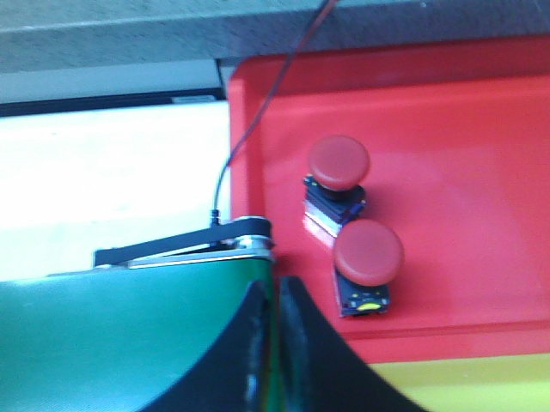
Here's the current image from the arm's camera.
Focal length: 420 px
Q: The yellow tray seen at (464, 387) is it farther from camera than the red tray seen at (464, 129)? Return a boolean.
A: false
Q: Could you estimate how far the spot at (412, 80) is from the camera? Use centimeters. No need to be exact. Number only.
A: 38
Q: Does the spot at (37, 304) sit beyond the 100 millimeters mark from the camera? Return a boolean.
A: true
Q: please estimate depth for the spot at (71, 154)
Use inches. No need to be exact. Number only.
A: 15
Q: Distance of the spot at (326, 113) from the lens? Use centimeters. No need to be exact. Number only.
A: 37
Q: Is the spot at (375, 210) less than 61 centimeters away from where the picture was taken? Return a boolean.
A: true
